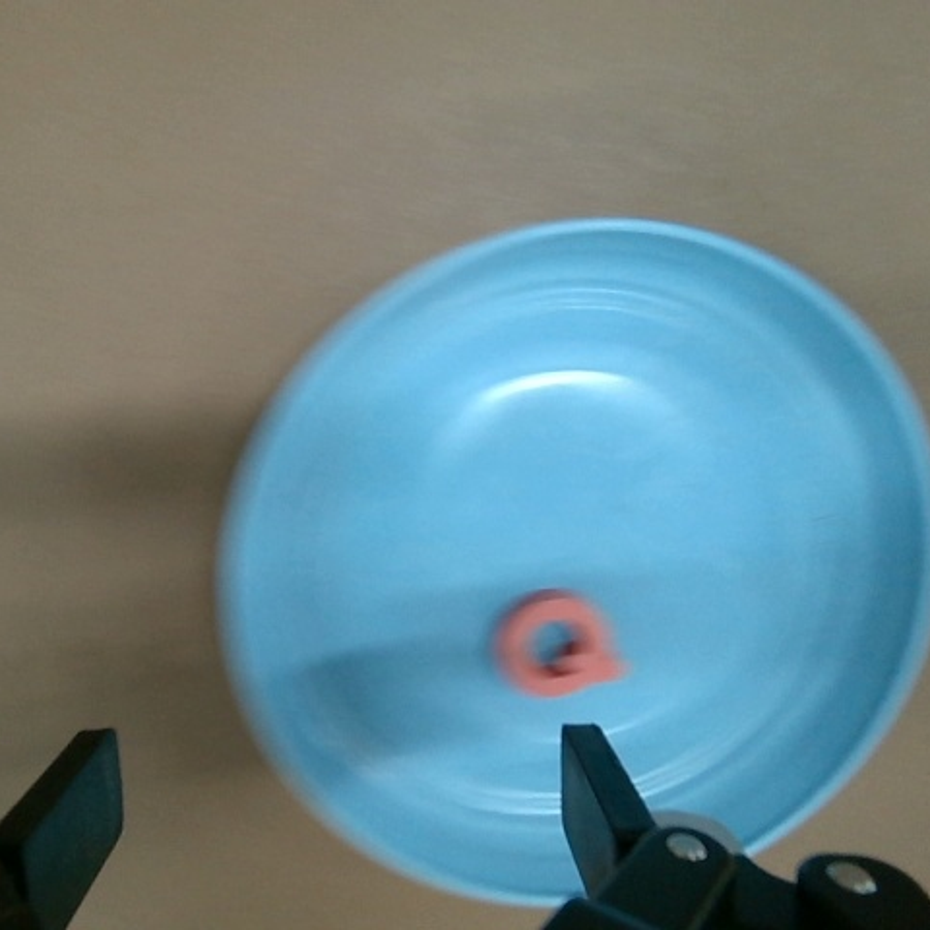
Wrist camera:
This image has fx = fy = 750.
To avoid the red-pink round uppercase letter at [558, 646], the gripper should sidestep left.
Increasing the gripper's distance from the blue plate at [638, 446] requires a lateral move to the left.
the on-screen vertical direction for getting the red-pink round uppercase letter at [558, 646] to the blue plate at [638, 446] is up
